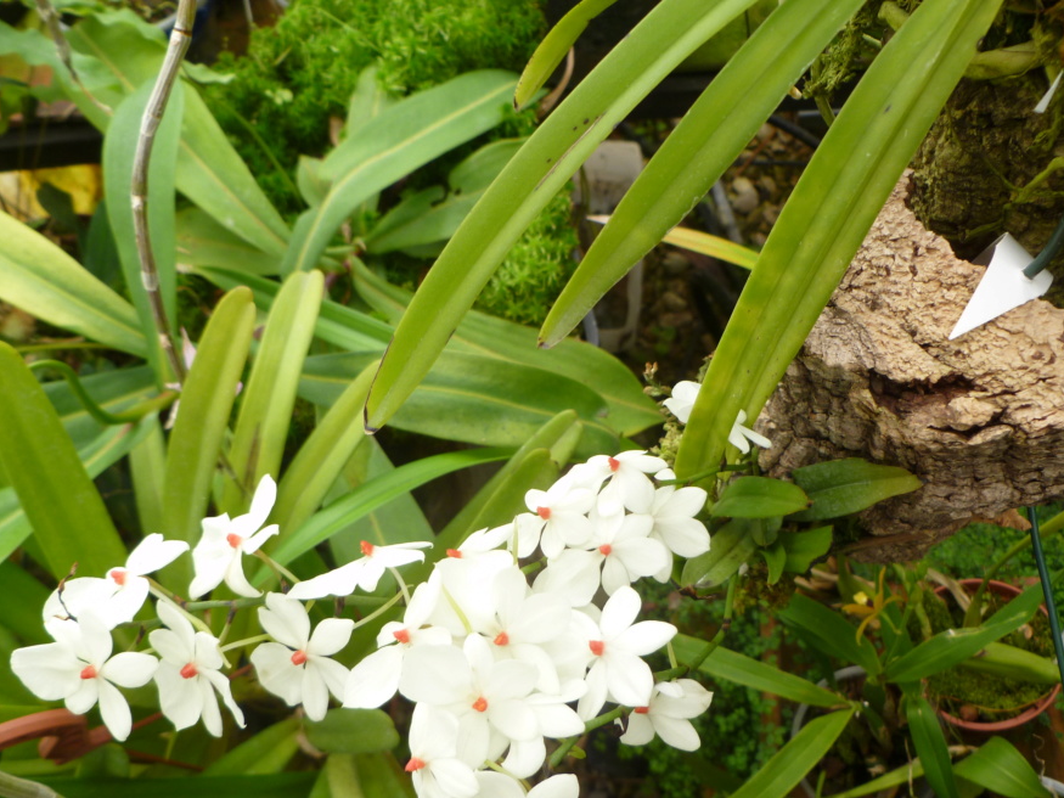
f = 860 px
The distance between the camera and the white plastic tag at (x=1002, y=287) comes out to 186 mm.
